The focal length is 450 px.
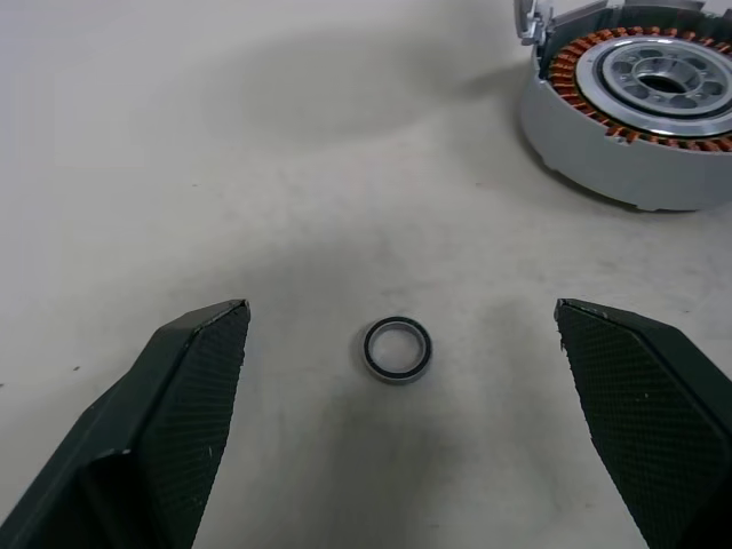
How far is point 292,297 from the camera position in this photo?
13.7 centimetres

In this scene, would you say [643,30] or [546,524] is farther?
[643,30]

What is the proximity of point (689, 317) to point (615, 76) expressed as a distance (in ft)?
0.28

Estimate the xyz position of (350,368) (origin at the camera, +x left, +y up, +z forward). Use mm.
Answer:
(3, -26, 124)

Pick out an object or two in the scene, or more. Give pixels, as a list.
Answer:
- small ring (398, 350)

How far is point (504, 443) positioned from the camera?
0.11 metres

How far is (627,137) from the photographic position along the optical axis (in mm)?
140

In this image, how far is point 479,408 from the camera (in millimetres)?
114

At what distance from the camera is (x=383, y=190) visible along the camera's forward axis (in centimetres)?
15.9

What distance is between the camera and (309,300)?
0.14 meters

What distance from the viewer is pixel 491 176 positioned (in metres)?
0.16

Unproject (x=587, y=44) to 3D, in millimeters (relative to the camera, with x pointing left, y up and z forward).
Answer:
(-85, 87, 168)

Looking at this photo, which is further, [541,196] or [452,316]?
[541,196]

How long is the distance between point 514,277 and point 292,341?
68mm

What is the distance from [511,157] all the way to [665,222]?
5.4 centimetres

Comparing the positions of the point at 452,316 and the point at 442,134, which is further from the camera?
the point at 442,134

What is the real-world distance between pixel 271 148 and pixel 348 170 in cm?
3.3

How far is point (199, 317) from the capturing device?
83mm
